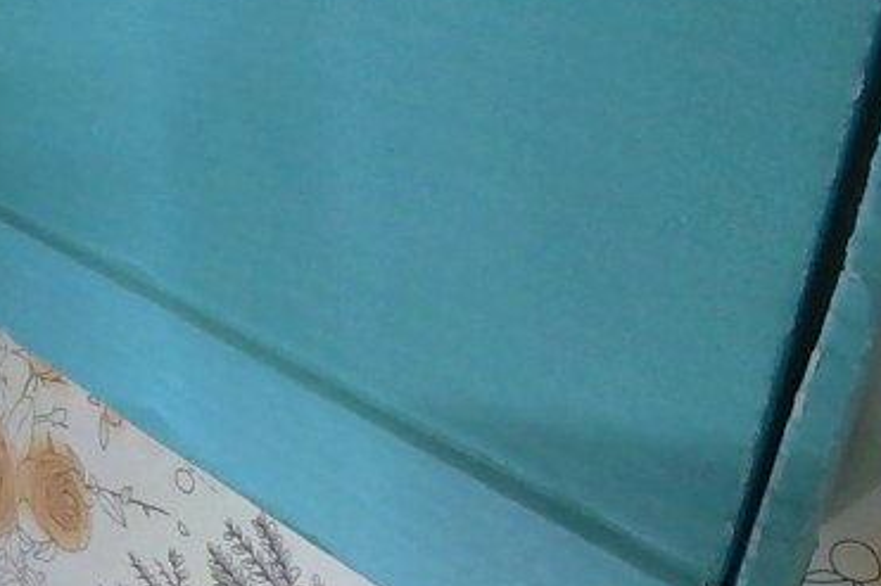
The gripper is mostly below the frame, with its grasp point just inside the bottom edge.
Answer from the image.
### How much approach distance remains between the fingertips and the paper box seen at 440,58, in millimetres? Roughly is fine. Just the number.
45

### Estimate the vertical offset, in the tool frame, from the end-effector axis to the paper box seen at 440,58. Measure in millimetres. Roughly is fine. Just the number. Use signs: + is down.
-42

